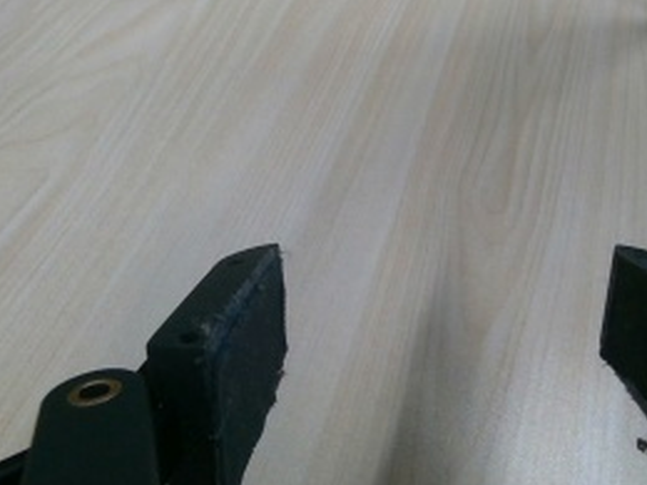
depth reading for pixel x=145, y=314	0.177 metres
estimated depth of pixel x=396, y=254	0.187 metres
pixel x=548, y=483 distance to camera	0.142 metres
